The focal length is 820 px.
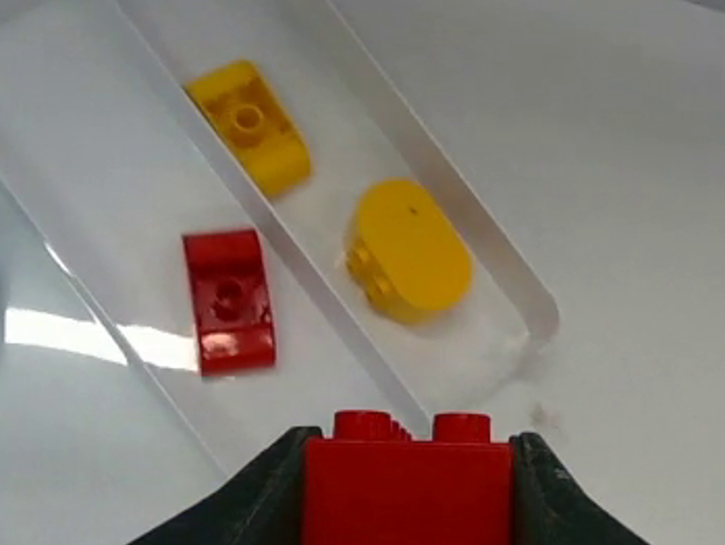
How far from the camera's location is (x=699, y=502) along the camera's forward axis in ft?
1.27

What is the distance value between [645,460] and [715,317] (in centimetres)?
9.0

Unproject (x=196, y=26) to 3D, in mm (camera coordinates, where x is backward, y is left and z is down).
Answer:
(-400, 76, -114)

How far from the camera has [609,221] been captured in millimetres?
420

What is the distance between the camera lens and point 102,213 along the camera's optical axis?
36.5 cm

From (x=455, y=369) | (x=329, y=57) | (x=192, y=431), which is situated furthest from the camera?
(x=329, y=57)

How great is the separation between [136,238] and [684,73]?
31.0 centimetres

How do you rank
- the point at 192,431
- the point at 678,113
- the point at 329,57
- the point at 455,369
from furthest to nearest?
1. the point at 678,113
2. the point at 329,57
3. the point at 455,369
4. the point at 192,431

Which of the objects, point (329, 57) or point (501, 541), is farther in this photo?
point (329, 57)

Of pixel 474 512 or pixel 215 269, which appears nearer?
pixel 474 512

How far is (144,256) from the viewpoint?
1.192 ft

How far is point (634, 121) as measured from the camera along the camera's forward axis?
441 millimetres

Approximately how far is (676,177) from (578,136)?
2.36 inches

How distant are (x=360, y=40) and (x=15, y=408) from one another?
0.24 m

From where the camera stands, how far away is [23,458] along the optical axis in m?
0.33

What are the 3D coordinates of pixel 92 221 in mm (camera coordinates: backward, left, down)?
(-363, 115, -21)

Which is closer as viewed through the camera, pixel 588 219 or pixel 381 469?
pixel 381 469

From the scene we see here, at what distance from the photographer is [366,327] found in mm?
376

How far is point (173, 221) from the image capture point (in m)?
0.37

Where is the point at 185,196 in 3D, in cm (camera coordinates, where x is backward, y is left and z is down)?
(-37.5, 7.8, -3.3)

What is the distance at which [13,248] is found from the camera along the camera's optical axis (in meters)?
0.35

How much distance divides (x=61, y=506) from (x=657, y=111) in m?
0.36

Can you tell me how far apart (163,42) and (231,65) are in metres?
0.04
